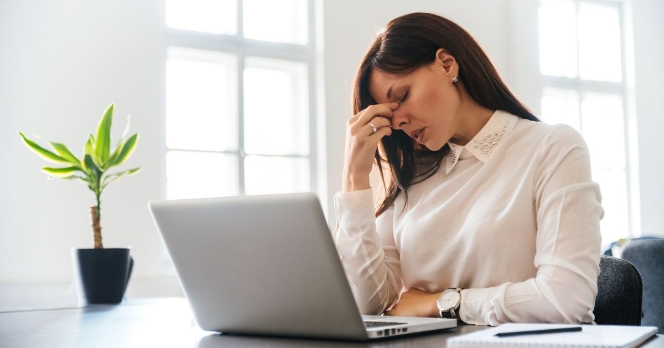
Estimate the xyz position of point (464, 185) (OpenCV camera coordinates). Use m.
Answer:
(0.31, 0.03, 1.57)

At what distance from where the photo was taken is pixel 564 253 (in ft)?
4.23

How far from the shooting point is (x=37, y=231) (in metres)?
3.46

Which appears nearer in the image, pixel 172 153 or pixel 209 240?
pixel 209 240

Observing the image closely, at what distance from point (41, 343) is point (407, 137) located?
1.04 m

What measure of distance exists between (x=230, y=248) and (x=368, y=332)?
0.24 m

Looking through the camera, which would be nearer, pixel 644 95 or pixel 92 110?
pixel 92 110

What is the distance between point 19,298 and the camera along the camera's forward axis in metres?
2.36

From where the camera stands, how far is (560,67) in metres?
5.60

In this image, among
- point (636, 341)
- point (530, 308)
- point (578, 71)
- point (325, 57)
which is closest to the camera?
point (636, 341)

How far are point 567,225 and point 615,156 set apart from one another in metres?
4.98

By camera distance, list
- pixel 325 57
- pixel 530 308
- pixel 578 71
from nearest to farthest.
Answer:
pixel 530 308 < pixel 325 57 < pixel 578 71

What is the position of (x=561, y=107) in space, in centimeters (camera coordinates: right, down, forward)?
(190, -55, 559)

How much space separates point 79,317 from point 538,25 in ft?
15.3

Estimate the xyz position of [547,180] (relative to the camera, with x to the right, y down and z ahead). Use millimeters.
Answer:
(440, 13, 1380)

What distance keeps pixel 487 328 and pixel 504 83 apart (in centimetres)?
79

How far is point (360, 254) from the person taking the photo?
5.06ft

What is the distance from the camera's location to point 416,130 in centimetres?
163

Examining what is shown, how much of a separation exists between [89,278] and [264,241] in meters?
1.23

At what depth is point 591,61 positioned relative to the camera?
5859 mm

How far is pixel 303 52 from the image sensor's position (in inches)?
174

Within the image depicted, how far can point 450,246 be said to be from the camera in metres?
1.52

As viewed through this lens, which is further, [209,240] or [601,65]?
[601,65]
